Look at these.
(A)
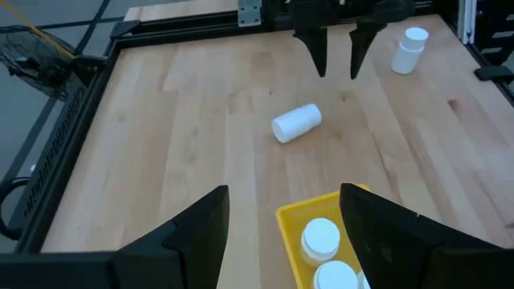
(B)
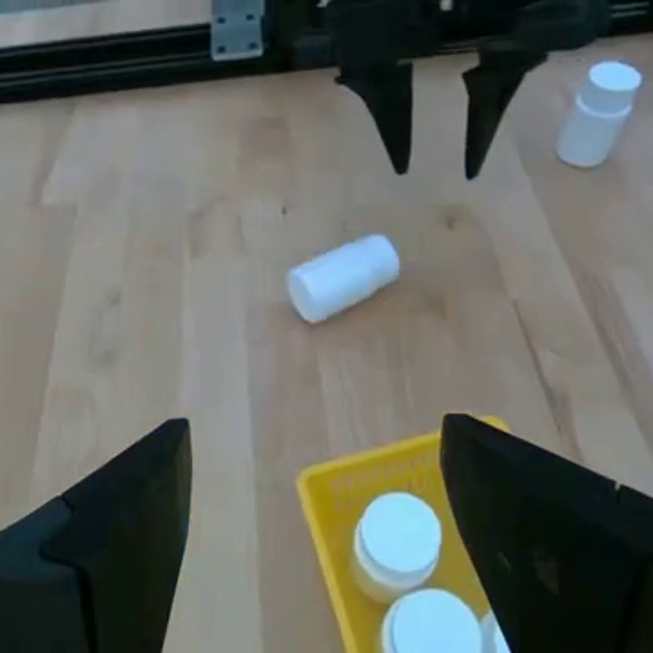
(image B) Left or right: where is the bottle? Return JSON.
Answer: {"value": "right"}
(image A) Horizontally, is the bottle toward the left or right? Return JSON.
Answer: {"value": "right"}
